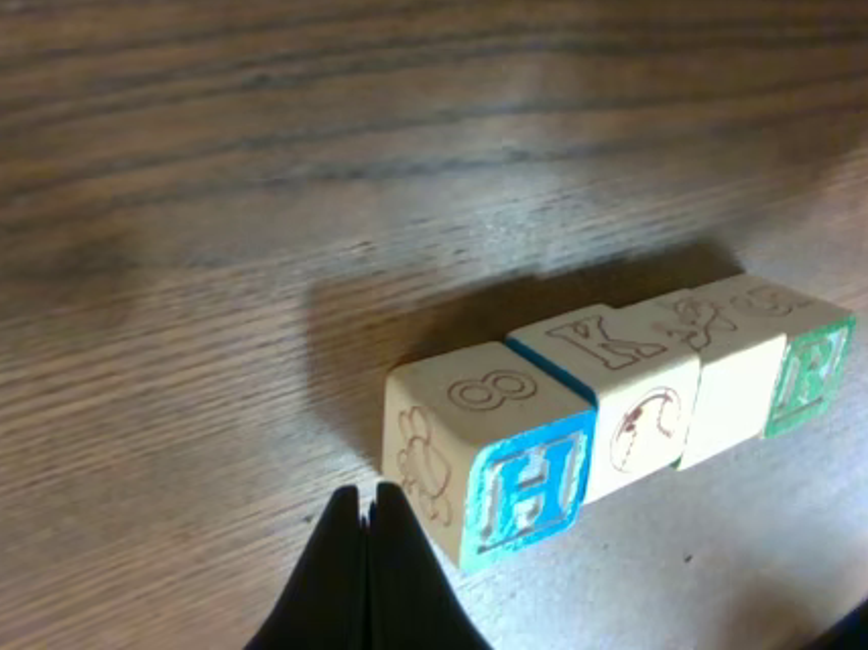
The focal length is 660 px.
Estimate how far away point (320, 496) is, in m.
0.14
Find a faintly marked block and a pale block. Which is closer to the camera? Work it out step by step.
Faintly marked block: pixel (486, 439), depth: about 11.9 cm
Pale block: pixel (771, 307), depth: about 17.0 cm
Depths: 11.9 < 17.0
Closer: faintly marked block
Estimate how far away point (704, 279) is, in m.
0.18
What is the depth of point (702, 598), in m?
0.26
